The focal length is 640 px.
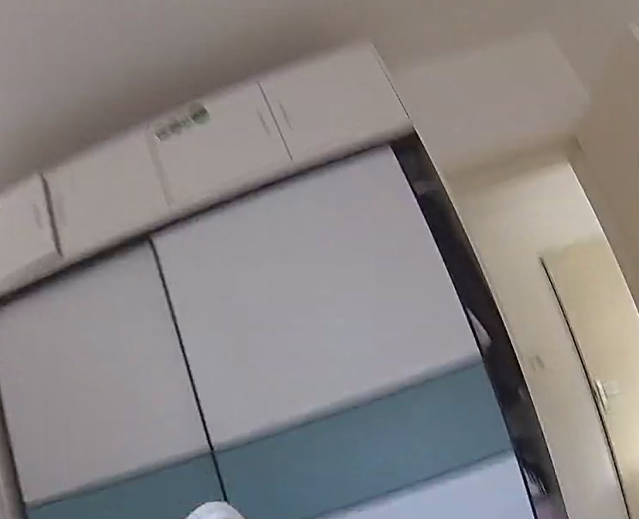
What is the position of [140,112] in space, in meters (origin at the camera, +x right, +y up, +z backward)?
(-0.696, 0.611, -2.466)

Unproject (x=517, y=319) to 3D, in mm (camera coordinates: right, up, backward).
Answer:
(1201, -320, -3711)

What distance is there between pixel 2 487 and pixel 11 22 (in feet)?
5.267

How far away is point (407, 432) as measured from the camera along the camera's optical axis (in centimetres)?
182.1

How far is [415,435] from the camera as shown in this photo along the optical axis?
181.4 centimetres

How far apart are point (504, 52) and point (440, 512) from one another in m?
2.115

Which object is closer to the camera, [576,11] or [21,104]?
[21,104]

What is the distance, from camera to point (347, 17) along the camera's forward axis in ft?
7.907

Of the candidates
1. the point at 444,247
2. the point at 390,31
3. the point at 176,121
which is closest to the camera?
the point at 444,247

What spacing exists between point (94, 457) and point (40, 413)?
0.278 m

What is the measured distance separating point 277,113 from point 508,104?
1.143 m

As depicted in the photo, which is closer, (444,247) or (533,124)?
(444,247)

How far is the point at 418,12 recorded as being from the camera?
249.8 centimetres

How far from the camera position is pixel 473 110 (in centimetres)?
278.0

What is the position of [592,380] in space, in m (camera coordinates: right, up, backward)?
(1.632, -0.632, -3.482)

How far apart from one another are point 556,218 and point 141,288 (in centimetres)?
268.1

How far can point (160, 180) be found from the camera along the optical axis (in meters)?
2.219

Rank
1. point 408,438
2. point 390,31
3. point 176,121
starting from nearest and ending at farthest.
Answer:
point 408,438, point 176,121, point 390,31

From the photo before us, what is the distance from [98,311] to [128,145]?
0.643m

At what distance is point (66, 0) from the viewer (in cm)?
185.9

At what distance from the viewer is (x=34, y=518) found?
190.3 centimetres

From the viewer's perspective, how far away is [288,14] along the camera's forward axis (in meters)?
2.289

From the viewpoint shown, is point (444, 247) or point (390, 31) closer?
point (444, 247)
